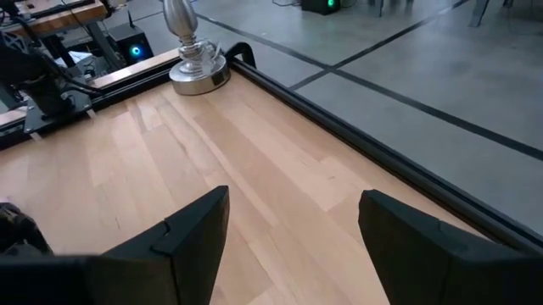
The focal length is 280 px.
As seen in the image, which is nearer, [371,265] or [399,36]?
[371,265]

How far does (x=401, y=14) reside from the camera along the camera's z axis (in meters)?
2.922

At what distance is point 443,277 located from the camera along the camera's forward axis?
0.061m

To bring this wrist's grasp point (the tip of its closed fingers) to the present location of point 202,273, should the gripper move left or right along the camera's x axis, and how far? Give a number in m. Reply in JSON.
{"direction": "left", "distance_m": 0.029}

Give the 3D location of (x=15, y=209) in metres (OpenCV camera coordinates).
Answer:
(-0.295, 0.069, 0.318)

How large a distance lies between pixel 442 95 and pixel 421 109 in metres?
0.224

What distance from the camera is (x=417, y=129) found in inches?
63.64

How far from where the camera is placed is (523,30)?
225.9cm

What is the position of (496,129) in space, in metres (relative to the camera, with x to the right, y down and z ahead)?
(1.258, -0.118, 1.516)

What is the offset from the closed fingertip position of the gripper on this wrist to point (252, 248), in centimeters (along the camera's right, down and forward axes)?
(-3.0, 8.9, 19.2)

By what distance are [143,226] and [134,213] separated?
31mm

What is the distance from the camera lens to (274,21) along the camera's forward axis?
3.362 metres

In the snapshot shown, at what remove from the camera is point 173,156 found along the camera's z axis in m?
0.442

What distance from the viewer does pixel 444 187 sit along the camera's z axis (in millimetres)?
301

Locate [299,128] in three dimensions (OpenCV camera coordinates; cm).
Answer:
(4.8, -3.5, 44.2)

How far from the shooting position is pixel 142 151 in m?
0.464

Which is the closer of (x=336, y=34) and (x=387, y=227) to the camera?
(x=387, y=227)

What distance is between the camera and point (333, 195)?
1.104 ft

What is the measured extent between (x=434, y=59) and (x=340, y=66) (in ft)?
2.373

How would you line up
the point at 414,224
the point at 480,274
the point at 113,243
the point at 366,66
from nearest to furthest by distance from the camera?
the point at 480,274, the point at 414,224, the point at 113,243, the point at 366,66

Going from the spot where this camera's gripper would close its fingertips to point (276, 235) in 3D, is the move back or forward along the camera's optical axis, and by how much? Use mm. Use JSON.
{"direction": "forward", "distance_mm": 200}

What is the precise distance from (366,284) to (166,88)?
21.87 inches

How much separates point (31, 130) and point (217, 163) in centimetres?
40.5

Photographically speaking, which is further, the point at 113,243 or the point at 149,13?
the point at 149,13

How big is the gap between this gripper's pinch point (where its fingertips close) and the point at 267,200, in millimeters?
242

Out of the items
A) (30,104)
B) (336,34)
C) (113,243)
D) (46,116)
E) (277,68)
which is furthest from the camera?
(336,34)

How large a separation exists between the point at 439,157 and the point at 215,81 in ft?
4.401
